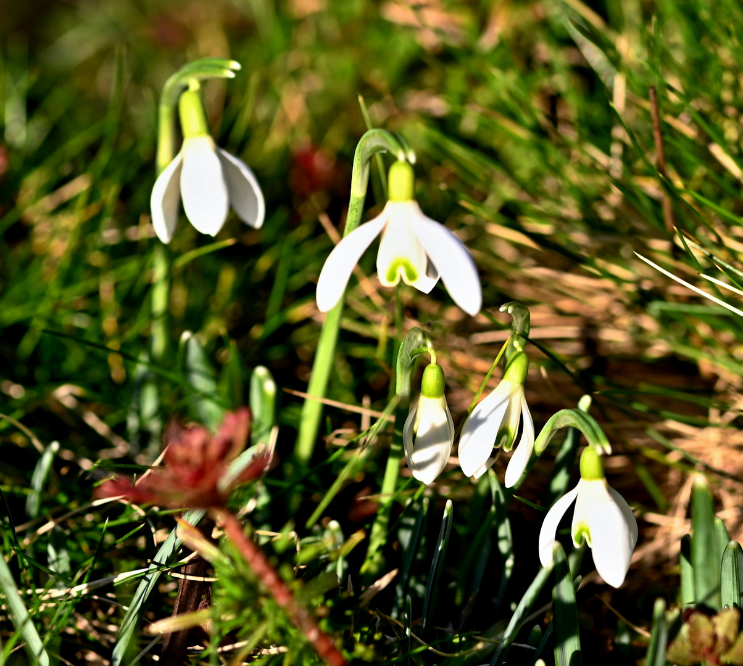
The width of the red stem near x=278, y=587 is 0.003 meters.
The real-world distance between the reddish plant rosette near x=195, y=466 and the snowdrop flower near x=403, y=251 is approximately 0.069 meters.
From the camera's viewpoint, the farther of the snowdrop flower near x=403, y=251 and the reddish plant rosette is the snowdrop flower.
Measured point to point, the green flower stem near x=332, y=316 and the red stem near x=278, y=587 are 0.092 meters apart.
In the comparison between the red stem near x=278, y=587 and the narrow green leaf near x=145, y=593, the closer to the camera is the red stem.
